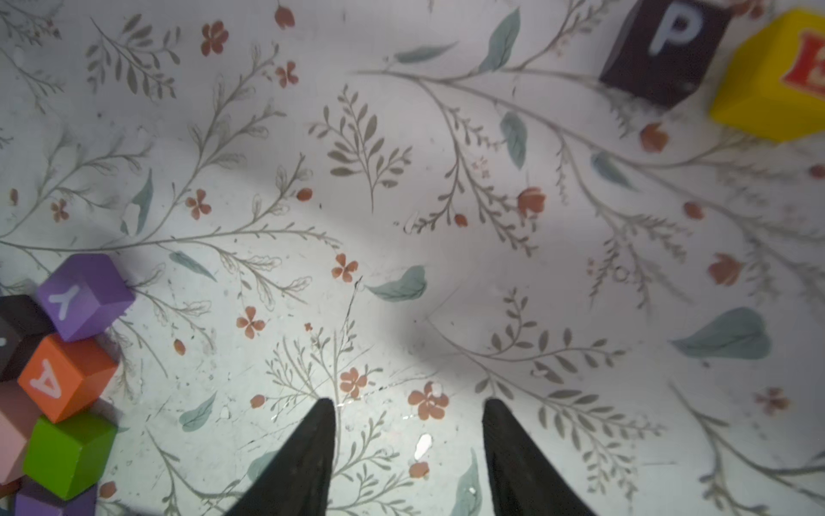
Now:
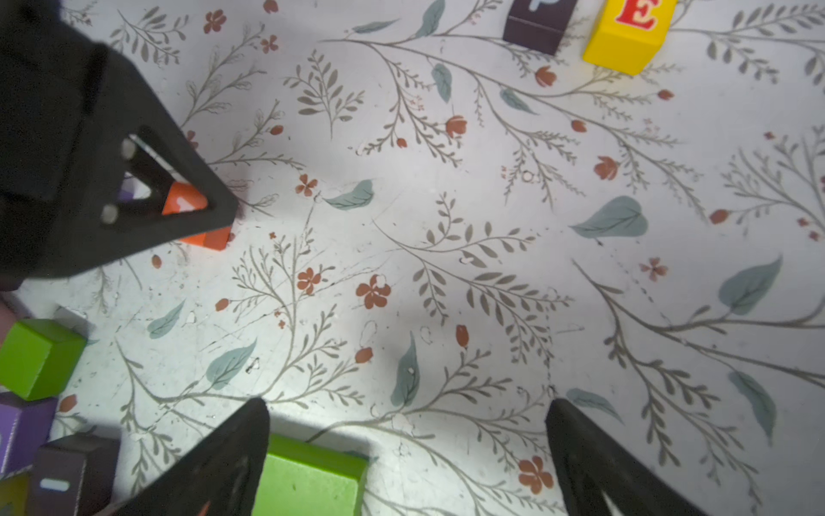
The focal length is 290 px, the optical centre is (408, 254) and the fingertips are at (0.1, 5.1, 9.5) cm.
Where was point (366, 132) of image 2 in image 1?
[415, 203]
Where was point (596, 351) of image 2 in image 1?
[689, 488]
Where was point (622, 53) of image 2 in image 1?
[776, 118]
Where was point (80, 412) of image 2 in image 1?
[122, 499]
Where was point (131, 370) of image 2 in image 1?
[167, 463]
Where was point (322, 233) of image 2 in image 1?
[366, 328]
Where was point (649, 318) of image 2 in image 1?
[758, 458]
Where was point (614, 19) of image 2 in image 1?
[779, 78]
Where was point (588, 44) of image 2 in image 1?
[720, 94]
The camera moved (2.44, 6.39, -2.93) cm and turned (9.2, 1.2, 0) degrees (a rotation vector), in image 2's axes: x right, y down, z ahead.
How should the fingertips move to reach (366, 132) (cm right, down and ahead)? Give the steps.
In image 1: (415, 203)
Lens distortion: small
Corrected for the turn = (415, 203) rotated by (-9.2, -1.2, 0) degrees = (409, 250)
Shift in y = 250 - 132 = 118 px
Pixels from centre = 250 - 254 = -4 px
Depth = (focal length × move down - pixels from centre × move ahead) / shift = (290 × 6.39 - (-4) × (-2.93)) / 118 = (1853.1 - 11.72) / 118 = 1841.38 / 118 = 15.6 cm
Right of the camera ≈ -2.3 cm
Down from the camera ≈ -6.1 cm
Offset = (right, down, depth) - fingertips = (-2.3, -6.1, 15.6) - (0.1, 5.1, 9.5) = (-2.4, -11.2, 6.1) cm
Between the fingers? no
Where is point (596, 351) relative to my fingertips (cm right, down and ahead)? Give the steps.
In image 1: (689, 488)
Lens distortion: small
Corrected for the turn = (689, 488) rotated by (-9.2, -1.2, 0) degrees = (721, 570)
Shift in y = 570 - 351 = 219 px
Pixels from centre = 570 - 254 = 316 px
Depth = (focal length × move down - pixels from centre × move ahead) / shift = (290 × 6.39 - 316 × (-2.93)) / 219 = (1853.1 - (-925.88)) / 219 = 2778.98 / 219 = 12.7 cm
Right of the camera ≈ 8.3 cm
Down from the camera ≈ 4.0 cm
Offset = (right, down, depth) - fingertips = (8.3, 4.0, 12.7) - (0.1, 5.1, 9.5) = (8.2, -1.1, 3.2) cm
Between the fingers? no
